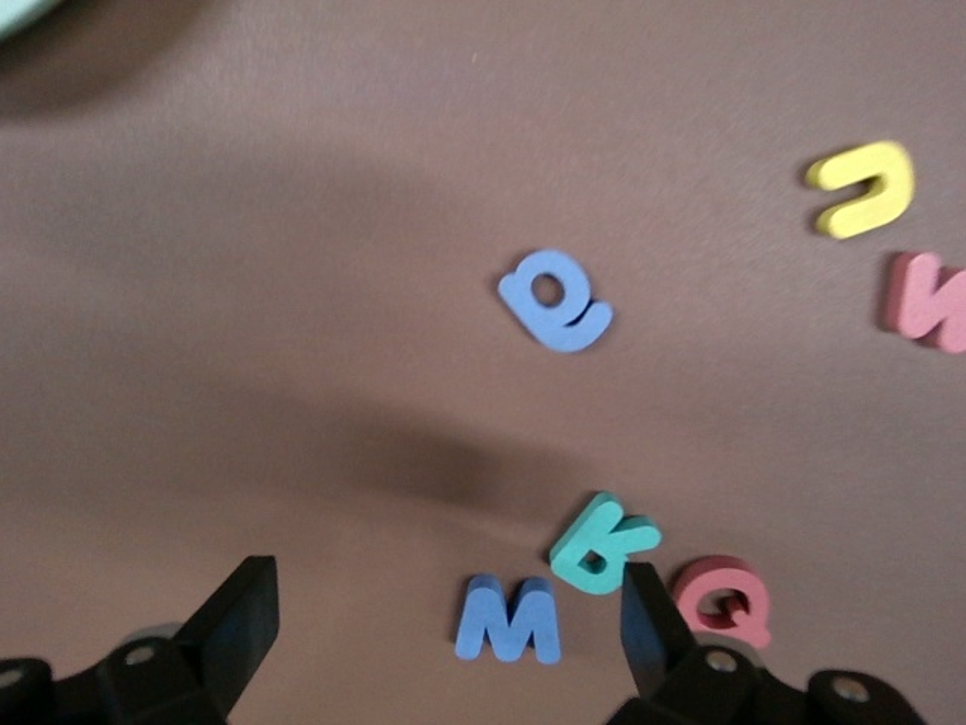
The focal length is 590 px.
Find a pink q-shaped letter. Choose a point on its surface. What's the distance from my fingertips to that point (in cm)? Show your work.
Where the fingertips would meet: pixel (451, 590), depth ≈ 16.4 cm
Pink q-shaped letter: pixel (743, 618), depth ≈ 20.3 cm
Ahead = object depth − fingertip depth = 20.3 − 16.4 = 3.9 cm
Right of the fingertips ≈ 10.0 cm
Down from the fingertips ≈ 2.5 cm
Distance = √(ahead² + right² + down²) = √(3.9² + 10.0² + 2.5²) = 11.0 cm
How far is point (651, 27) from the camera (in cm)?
16.3
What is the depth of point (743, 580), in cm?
19.9
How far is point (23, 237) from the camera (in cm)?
18.4
